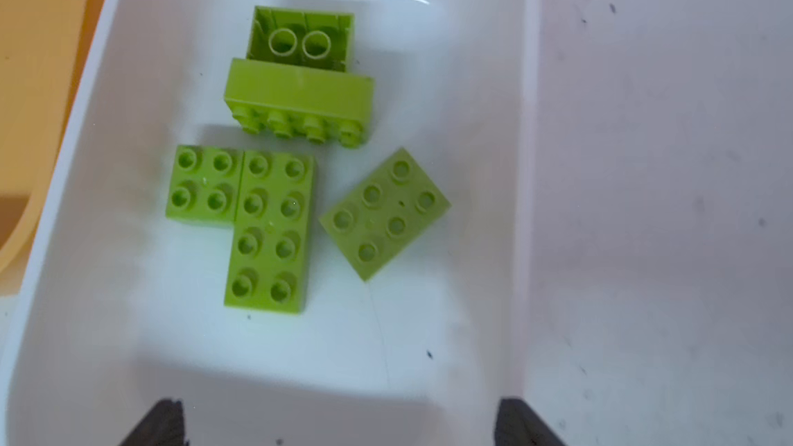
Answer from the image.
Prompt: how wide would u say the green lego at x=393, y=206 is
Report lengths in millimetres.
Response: around 31 mm

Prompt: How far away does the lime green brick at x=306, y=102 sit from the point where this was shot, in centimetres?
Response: around 20 cm

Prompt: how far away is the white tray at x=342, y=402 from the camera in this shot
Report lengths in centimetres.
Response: around 20 cm

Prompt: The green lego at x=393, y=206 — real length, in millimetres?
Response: around 47 mm

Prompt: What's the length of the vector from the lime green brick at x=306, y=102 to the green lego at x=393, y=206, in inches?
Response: around 2 in

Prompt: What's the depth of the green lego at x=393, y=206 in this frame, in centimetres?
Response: around 20 cm

